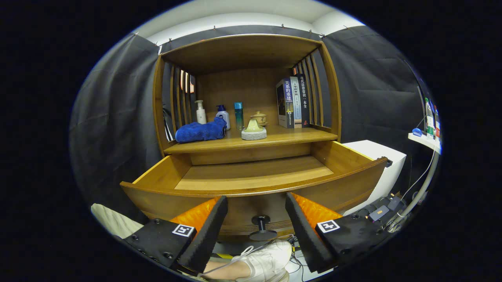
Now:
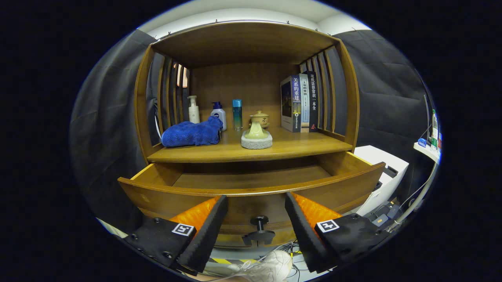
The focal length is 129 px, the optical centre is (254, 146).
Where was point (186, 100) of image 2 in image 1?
[194, 104]
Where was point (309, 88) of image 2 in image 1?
[300, 89]
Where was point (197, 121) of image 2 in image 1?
[204, 122]
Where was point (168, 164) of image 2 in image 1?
[181, 156]
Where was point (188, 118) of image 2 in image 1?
[196, 120]
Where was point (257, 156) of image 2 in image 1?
[253, 145]
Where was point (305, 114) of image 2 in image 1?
[297, 112]
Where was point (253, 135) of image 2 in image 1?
[250, 129]
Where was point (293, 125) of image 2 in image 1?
[287, 122]
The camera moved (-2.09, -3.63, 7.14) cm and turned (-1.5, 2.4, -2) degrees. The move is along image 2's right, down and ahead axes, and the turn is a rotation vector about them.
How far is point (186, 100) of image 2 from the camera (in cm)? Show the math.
Match in image 1: (194, 104)
Lens distortion: too large to triangulate
Depth ≈ 47.2 cm
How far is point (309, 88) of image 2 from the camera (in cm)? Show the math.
Match in image 1: (300, 89)
Lens distortion: too large to triangulate
Depth ≈ 39.4 cm
